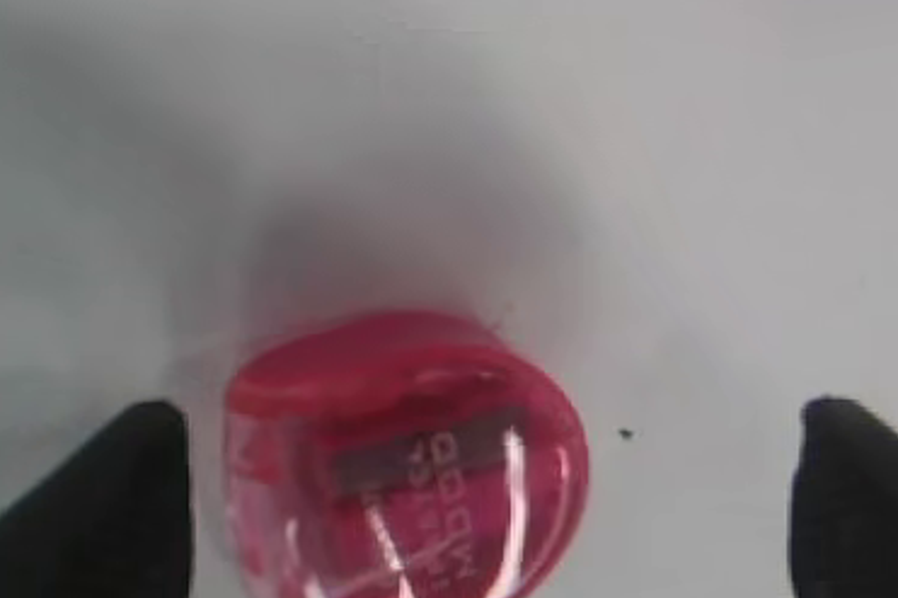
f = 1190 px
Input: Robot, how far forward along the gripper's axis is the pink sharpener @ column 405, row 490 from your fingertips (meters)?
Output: 0.009 m
